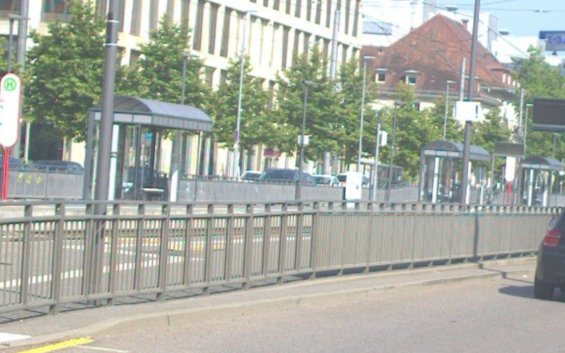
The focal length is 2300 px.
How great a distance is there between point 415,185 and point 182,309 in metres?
12.5

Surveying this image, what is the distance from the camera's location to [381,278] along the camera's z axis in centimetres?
2712

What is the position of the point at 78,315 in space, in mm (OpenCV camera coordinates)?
(-1544, 1043, 17479)

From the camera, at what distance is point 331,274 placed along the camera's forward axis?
25.1 m

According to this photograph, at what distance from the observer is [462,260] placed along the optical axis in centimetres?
3235

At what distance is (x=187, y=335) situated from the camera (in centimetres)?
1694

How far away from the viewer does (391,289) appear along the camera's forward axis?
82.5 feet

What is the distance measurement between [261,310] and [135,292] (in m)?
1.49

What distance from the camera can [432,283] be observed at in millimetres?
27223

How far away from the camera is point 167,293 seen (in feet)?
64.7

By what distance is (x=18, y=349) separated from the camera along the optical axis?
1469 cm

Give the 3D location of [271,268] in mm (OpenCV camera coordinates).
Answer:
(-116, 985, 24829)

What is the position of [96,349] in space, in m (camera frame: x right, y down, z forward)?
(-1.22, 1.14, 15.22)

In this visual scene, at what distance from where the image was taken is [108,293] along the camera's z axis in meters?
19.2

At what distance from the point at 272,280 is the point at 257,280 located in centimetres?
28
